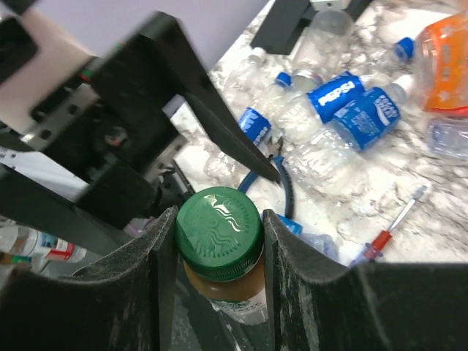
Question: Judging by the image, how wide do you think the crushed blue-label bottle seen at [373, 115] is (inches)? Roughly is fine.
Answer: 3 inches.

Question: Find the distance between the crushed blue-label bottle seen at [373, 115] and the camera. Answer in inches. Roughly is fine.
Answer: 15 inches.

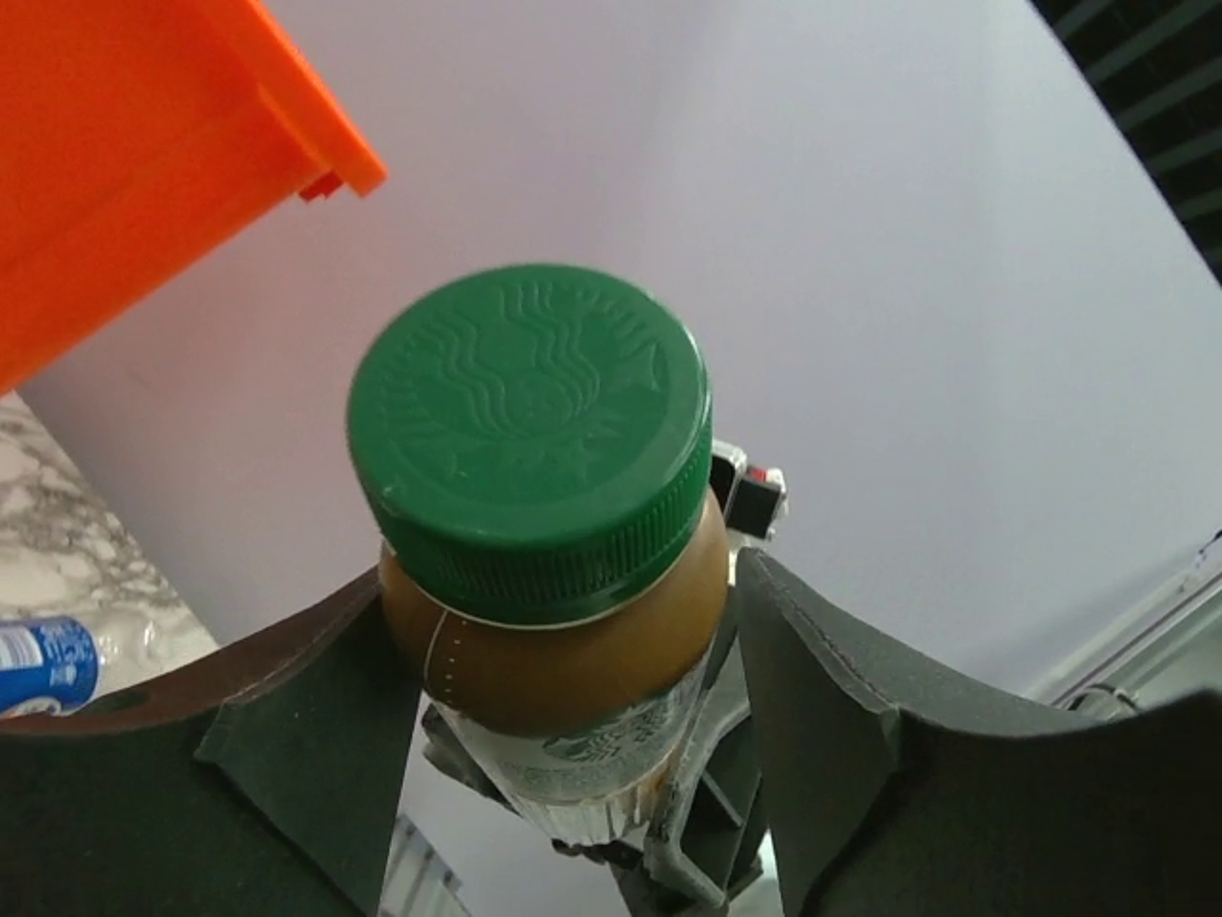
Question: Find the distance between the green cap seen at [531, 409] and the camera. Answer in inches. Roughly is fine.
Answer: 3 inches.

